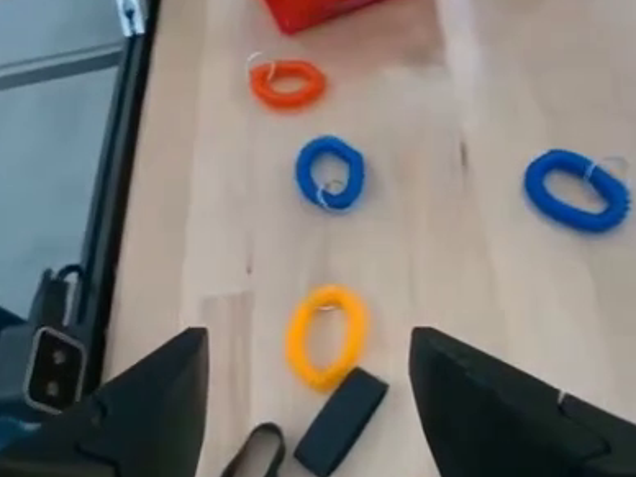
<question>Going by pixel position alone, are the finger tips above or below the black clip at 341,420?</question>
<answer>above</answer>
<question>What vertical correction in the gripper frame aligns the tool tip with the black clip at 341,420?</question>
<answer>down by 4.5 inches</answer>
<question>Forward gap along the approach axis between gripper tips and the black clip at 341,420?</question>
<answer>5.0 inches</answer>
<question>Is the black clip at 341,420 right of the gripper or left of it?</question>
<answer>right</answer>
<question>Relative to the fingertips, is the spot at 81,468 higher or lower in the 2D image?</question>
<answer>lower</answer>
